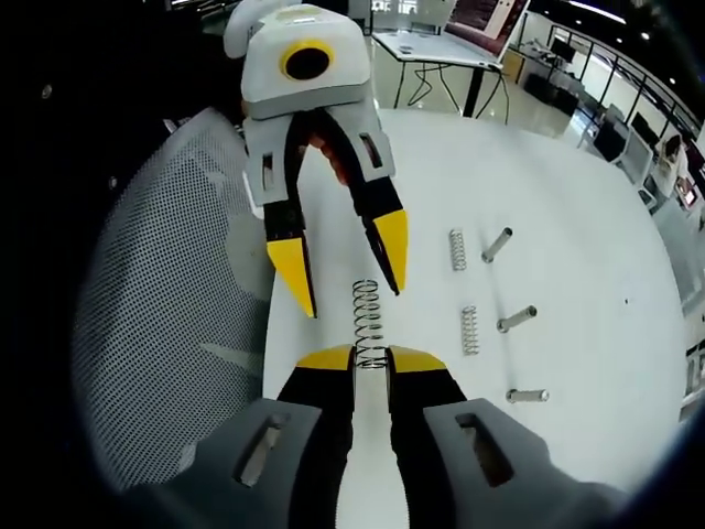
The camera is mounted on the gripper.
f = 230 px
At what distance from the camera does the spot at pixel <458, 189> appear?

about 13.4 inches

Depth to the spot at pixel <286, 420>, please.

about 2.1 inches

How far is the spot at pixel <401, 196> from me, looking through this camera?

about 12.8 inches

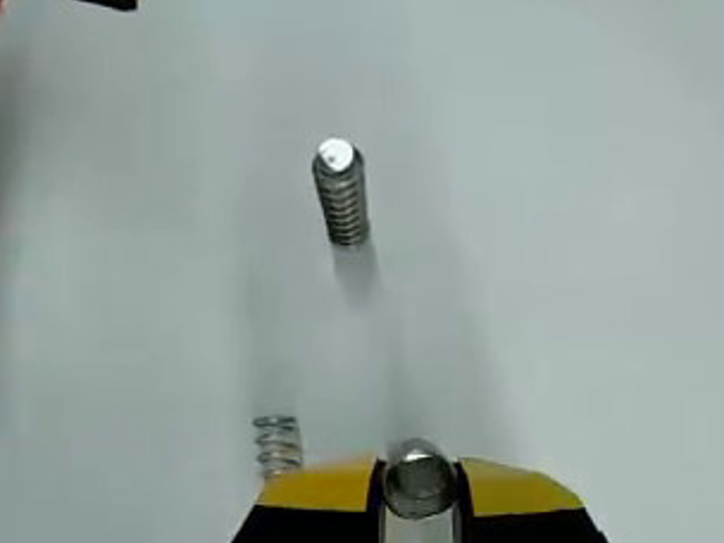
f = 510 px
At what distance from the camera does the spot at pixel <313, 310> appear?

about 7.2 inches

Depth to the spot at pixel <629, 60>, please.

about 9.1 inches

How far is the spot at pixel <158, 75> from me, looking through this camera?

about 9.2 inches

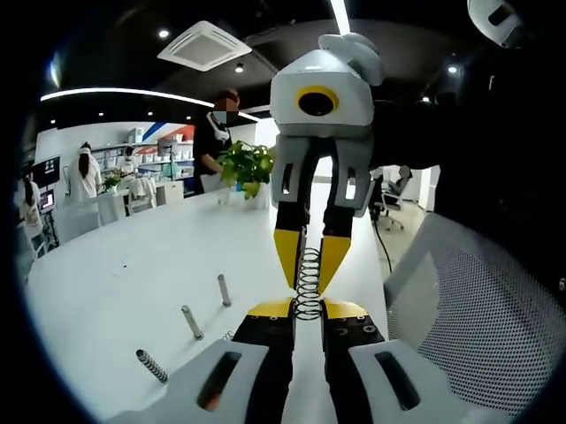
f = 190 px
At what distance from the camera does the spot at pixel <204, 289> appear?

about 11.5 inches

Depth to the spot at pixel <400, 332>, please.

about 7.9 inches

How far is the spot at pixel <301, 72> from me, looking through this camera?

about 3.4 inches

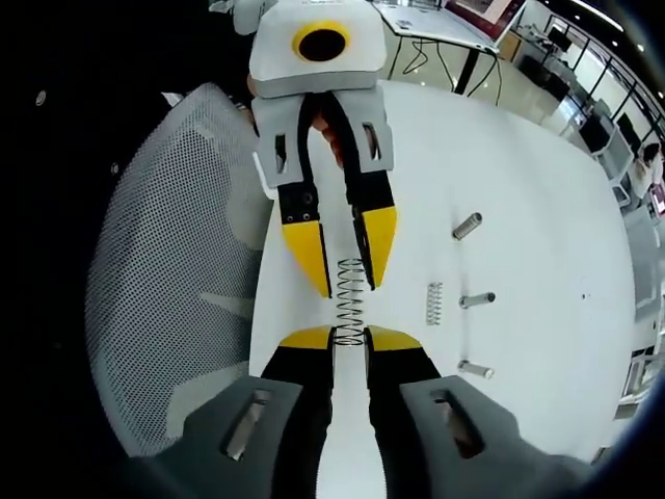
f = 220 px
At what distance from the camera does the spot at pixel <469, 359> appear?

about 8.1 inches

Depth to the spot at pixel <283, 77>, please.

about 3.5 inches

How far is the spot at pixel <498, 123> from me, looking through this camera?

about 14.8 inches

